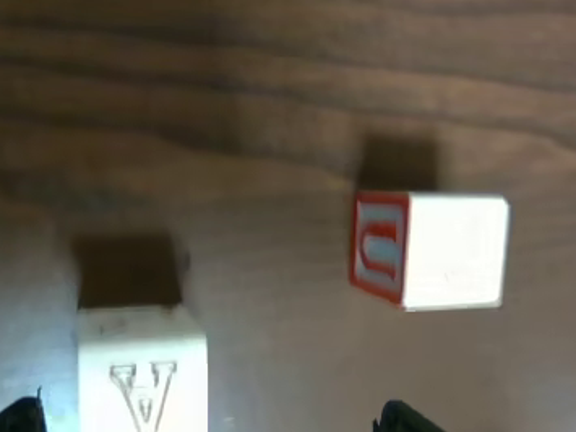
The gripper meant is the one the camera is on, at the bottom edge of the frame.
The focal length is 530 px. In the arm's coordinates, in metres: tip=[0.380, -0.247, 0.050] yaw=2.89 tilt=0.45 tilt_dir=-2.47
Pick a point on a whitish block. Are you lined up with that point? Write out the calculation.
Whitish block: at (140, 343)
Where the gripper would land: (174, 374)
Gap right in the image ≈ -0.007 m
Gap up in the image ≈ 0.008 m
Image right, in the arm's axes = (cos(yaw), sin(yaw)) = (cos(2.89), sin(2.89)) = (-0.969, 0.249)
Image up, in the arm's axes = (-sin(yaw), cos(yaw)) = (-0.249, -0.969)
Move = gap right × image right + gap up × image up = -0.007 × (-0.969, 0.249) + 0.008 × (-0.249, -0.969) = (0.005, -0.009) m
Target = tip + move = (0.380, -0.247) + (0.005, -0.009) = (0.385, -0.256) m
Distance to move = √(0.005² + (-0.009)²) = 0.010 m
Lined up (within 0.02 m)? 0.010 < 0.02, so yes
